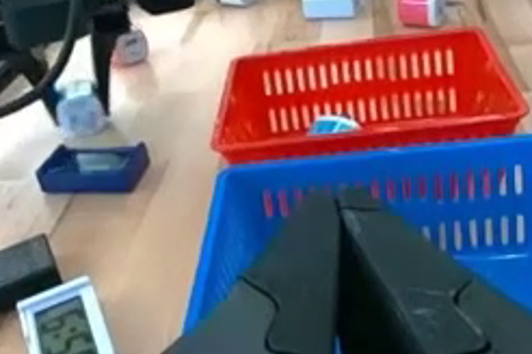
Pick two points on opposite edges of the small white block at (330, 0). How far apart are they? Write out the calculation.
Physical size ≈ 4.9 cm
Edges: (303, 0), (357, 0)
Apparent size = 357 - 303 = 54 px
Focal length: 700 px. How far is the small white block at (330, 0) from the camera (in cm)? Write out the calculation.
Depth = focal length * physical size / apparent size = 700 * 4.9 / 54 = 63.5 cm
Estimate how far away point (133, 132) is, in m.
0.499
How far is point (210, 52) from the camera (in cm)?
60.5
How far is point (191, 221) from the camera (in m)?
0.392
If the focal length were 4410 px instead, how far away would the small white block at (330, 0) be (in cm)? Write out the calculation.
Depth = focal length * physical size / apparent size = 4410 * 4.9 / 54 = 400.2 cm
